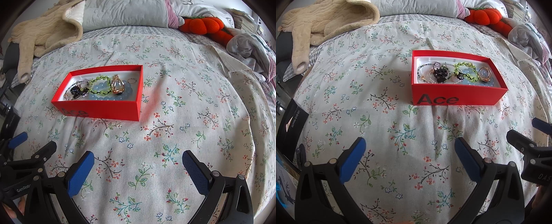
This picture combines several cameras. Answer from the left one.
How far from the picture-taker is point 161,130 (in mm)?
185

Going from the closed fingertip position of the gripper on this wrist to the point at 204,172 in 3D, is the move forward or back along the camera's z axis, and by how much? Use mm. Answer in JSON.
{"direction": "back", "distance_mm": 67}

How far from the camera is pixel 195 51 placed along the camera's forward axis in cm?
32.3

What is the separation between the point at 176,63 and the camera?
0.945 ft

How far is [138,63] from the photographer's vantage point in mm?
274

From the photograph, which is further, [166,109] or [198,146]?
[166,109]

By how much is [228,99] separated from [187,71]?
0.468 feet

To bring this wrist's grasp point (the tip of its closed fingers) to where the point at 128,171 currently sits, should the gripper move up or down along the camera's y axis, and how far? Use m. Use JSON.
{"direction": "down", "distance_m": 0.040}

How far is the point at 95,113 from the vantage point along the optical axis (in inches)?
7.18

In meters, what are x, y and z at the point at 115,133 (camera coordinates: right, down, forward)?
(-0.040, 0.022, 0.181)

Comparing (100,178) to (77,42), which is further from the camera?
(77,42)

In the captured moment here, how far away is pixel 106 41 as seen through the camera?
0.340m

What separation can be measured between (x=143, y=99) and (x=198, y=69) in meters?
0.221

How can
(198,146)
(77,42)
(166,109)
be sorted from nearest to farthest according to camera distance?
(198,146) < (166,109) < (77,42)

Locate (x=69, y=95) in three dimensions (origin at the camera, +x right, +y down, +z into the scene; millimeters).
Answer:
(-149, -57, 190)

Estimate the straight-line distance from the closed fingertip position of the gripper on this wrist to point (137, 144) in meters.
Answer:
0.046

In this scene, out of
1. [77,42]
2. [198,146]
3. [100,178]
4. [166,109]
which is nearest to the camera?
[100,178]

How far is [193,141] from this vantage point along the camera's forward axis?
172 millimetres

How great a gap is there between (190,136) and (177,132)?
0.026 metres

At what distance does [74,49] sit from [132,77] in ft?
1.375

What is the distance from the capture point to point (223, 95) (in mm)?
218

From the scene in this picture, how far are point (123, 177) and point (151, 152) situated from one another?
0.201 ft

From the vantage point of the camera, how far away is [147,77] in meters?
0.248

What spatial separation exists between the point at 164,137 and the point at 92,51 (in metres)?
0.437

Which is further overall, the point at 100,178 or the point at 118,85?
the point at 118,85

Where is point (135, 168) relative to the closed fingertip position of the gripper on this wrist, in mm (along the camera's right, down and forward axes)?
(-5, 38, 25)

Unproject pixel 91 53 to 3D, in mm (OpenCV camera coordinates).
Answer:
(-196, -285, 346)
